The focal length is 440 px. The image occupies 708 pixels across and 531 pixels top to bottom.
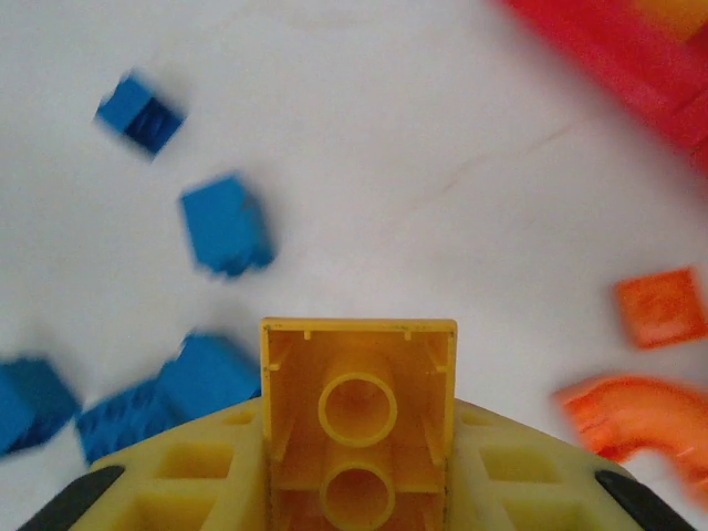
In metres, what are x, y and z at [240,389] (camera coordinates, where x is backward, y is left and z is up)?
(-0.191, 0.049, -0.055)

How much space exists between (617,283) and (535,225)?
0.046m

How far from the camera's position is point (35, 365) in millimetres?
231

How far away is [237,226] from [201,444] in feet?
0.471

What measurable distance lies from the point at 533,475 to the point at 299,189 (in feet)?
0.632

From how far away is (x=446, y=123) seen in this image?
22.8cm

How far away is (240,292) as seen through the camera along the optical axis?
230 millimetres

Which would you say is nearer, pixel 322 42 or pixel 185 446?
pixel 185 446

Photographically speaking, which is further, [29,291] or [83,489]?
[29,291]

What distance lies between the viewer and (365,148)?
0.232m

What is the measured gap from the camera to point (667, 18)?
0.200 meters

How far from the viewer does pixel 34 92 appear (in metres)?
0.268

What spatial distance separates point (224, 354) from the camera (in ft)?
0.644

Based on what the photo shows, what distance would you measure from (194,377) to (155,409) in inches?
1.28

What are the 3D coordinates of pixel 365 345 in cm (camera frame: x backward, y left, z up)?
(-8.5, -0.3, -1.6)

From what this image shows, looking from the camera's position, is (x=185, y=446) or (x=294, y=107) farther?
(x=294, y=107)

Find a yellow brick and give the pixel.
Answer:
[357,387]

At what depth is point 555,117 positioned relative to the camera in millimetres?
220
